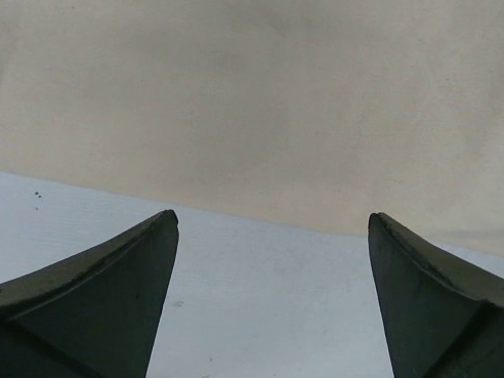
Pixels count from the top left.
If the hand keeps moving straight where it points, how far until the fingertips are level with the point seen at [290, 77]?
4.5 inches
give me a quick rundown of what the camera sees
Two dark gripper fingers come in from the bottom corners over a pale, whitish surface with a few small dark specks. Above it is a plain beige area, and the line between the two slopes slightly down to the right. No loose object is clearly visible between the fingers.
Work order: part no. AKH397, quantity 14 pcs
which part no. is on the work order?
AKH397
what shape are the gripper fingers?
They're angular wedges that taper to blunt tips.
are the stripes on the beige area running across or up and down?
Neither, the beige area has no stripes, just plain colour with some faint shading.
